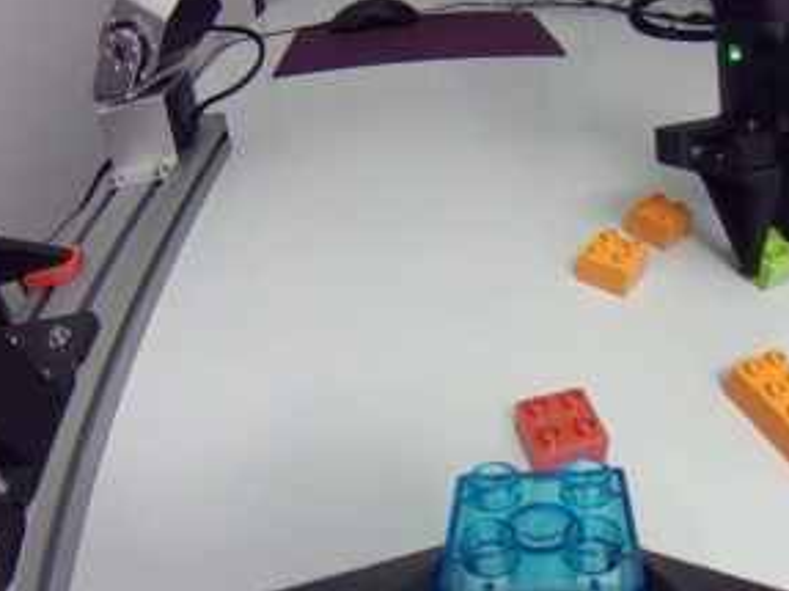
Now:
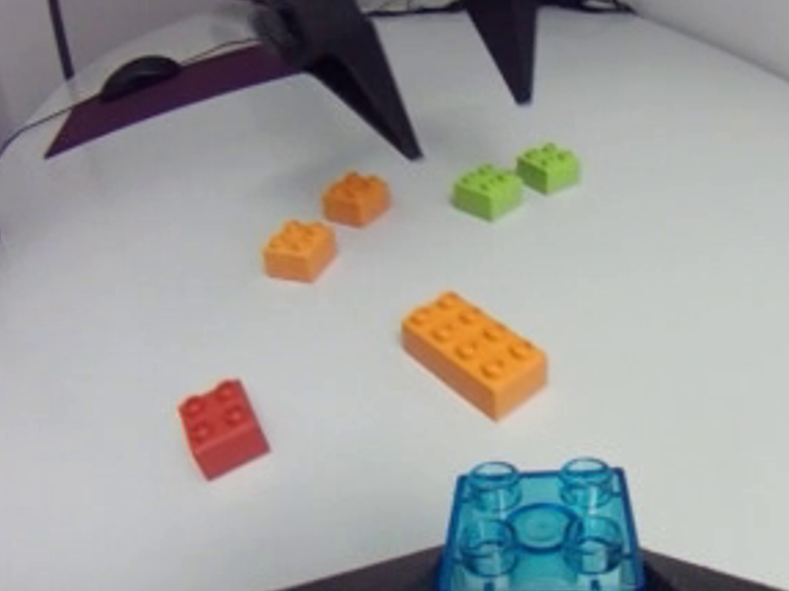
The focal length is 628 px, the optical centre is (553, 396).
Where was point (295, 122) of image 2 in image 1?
[561, 111]
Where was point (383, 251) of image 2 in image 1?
[687, 281]
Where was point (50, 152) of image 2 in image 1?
[279, 72]
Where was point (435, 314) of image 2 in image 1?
[766, 369]
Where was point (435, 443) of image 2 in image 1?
[752, 489]
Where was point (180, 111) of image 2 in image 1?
[423, 64]
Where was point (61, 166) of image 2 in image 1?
[295, 91]
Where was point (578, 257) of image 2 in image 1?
out of view
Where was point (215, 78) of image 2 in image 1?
[458, 37]
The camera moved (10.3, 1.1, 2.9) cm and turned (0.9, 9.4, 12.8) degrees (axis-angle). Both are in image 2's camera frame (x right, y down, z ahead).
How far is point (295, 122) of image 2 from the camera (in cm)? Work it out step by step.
Match in image 1: (561, 111)
Lens distortion: too large to triangulate
Estimated depth ≈ 51.0 cm
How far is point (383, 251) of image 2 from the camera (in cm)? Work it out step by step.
Match in image 1: (687, 281)
Lens distortion: too large to triangulate
Estimated depth ≈ 35.2 cm
